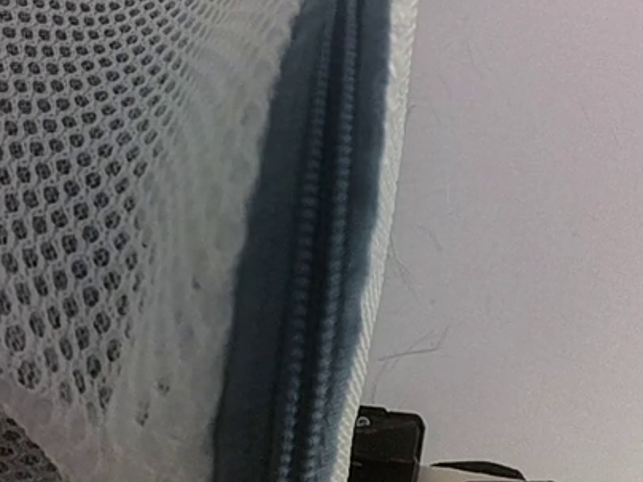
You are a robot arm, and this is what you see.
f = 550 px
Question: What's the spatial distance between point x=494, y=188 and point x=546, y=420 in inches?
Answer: 13.7 inches

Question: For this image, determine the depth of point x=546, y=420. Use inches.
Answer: 28.6 inches

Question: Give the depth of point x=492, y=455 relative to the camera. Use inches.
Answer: 29.1 inches

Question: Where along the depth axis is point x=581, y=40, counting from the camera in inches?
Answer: 28.4 inches

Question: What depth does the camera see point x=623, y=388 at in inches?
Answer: 27.8 inches

